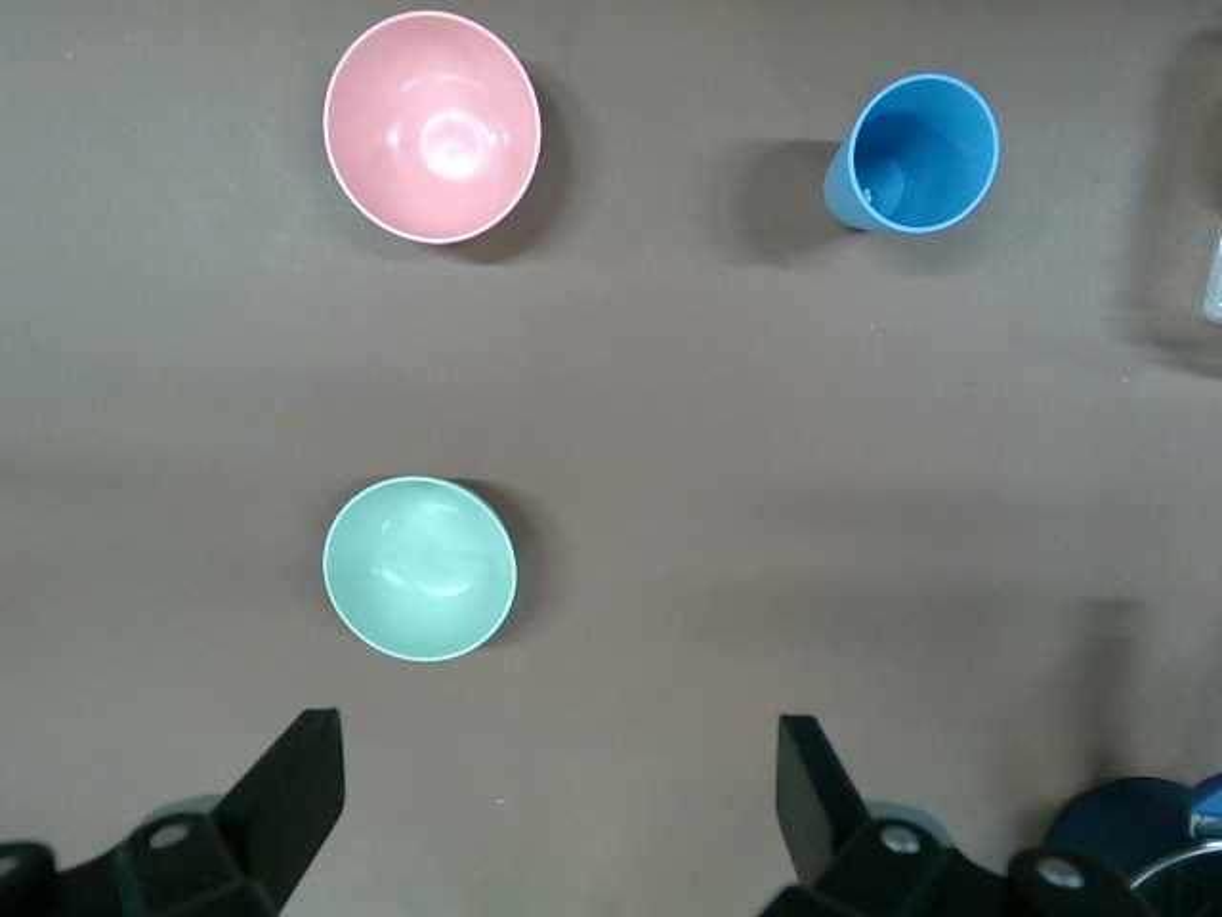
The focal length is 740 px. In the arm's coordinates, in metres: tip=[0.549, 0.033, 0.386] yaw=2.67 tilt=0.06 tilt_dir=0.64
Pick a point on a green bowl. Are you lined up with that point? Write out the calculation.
Green bowl: pixel (421, 568)
Where the gripper would land: (609, 454)
Gap right in the image: about -0.143 m
Gap up in the image: about -0.084 m
Image right, in the arm's axes = (cos(yaw), sin(yaw)) = (cos(2.67), sin(2.67)) = (-0.891, 0.454)
Image up, in the arm's axes = (-sin(yaw), cos(yaw)) = (-0.454, -0.891)
Move = gap right * image right + gap up * image up = -0.143 * (-0.891, 0.454) + (-0.084) * (-0.454, -0.891) = (0.166, 0.010) m
Goal = tip + move = (0.549, 0.033) + (0.166, 0.010) = (0.715, 0.043) m
Length of the move = sqrt(0.166^2 + 0.010^2) = 0.166 m
Lined up (within 0.02 m)? 0.166 >= 0.02, so no
